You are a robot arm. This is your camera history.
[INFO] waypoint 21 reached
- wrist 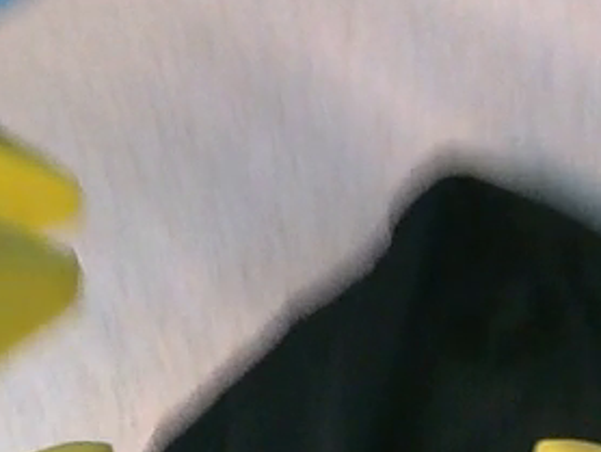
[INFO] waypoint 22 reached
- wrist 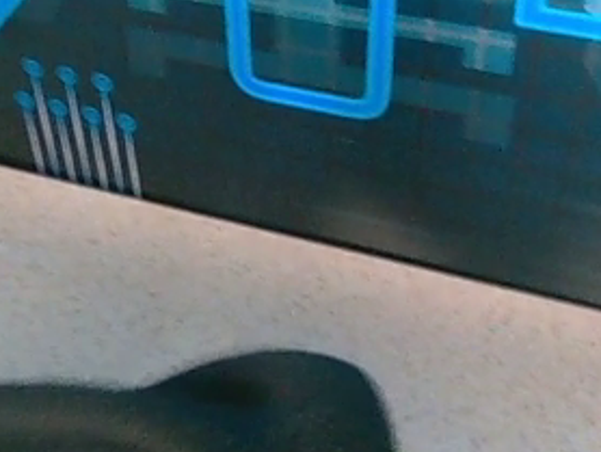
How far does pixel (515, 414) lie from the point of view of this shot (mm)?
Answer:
632 mm.
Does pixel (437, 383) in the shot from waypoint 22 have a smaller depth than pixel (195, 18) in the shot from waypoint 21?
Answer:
No.
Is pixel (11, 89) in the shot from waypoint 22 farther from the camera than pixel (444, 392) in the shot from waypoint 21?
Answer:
Yes.
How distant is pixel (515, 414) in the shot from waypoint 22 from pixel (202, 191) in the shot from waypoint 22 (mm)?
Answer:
339 mm.
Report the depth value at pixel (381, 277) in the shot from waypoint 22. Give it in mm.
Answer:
735 mm.
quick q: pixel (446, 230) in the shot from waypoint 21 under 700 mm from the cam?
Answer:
Yes.
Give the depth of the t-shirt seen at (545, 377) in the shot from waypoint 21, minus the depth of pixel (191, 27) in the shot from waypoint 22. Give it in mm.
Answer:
-390 mm.
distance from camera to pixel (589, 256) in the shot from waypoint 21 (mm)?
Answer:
331 mm.
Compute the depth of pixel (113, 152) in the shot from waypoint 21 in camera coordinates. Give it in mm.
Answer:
494 mm.
